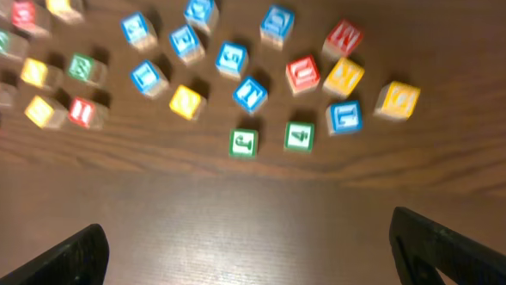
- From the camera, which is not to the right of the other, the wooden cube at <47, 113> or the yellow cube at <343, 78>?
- the wooden cube
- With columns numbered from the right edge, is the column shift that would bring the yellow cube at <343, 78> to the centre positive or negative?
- positive
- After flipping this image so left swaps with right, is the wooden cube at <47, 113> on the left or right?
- right
